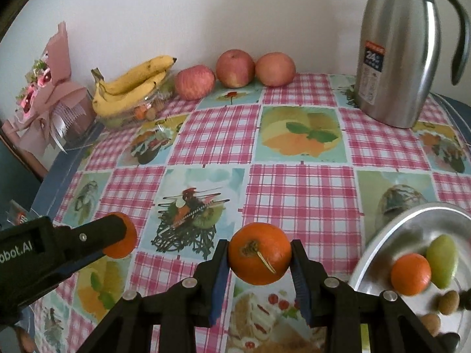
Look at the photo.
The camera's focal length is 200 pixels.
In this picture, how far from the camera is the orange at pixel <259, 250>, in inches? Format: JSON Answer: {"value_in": 3.8}
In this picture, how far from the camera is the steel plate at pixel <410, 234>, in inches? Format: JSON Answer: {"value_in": 6.0}
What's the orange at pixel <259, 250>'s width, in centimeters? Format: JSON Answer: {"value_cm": 3.4}
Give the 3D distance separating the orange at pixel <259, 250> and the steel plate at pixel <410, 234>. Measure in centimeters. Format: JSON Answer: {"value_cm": 16.0}
